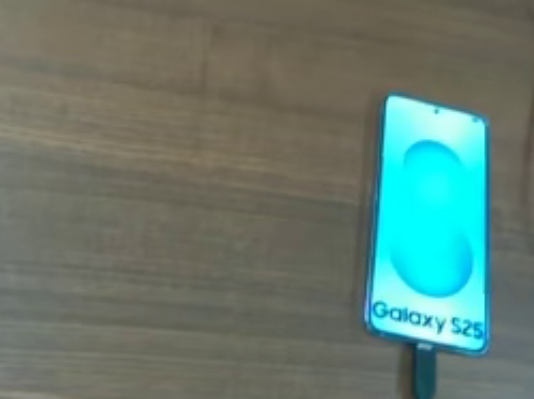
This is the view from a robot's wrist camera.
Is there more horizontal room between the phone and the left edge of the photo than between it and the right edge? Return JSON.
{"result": "yes"}
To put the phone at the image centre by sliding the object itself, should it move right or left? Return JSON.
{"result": "left"}
